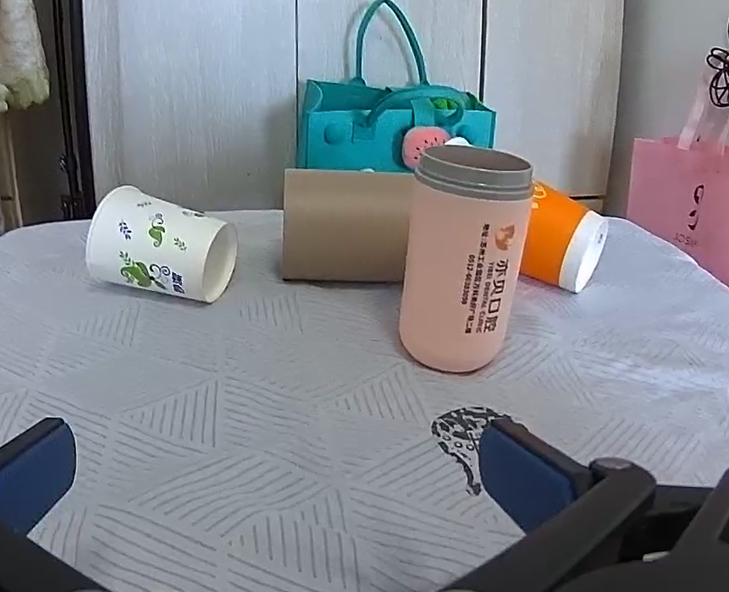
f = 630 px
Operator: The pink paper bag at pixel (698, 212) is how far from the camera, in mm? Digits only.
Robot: 963
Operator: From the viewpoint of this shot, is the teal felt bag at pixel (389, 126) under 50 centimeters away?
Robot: No.
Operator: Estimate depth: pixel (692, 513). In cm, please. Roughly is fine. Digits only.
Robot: 9
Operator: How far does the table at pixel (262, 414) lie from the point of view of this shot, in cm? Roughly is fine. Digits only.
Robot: 29
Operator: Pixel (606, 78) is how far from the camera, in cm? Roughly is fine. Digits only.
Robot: 120
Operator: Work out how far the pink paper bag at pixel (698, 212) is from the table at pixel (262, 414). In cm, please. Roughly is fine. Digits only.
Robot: 93
